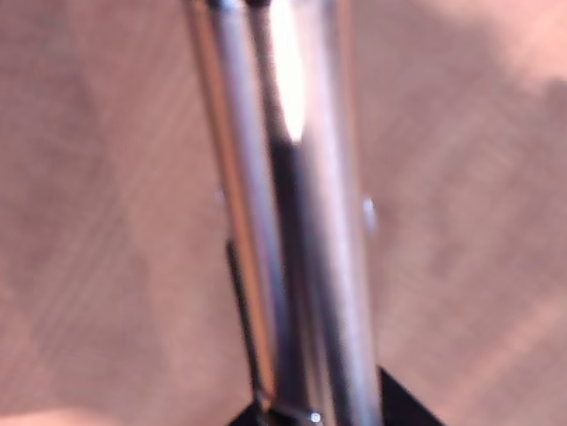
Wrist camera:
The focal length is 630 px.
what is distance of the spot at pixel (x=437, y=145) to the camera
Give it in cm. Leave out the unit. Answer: 12.4
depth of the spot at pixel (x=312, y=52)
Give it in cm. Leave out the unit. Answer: 6.0
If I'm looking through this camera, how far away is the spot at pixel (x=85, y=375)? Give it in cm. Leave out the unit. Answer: 13.6
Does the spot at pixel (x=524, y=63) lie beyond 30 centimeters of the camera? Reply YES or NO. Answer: NO
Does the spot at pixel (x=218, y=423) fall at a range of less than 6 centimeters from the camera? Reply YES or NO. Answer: NO
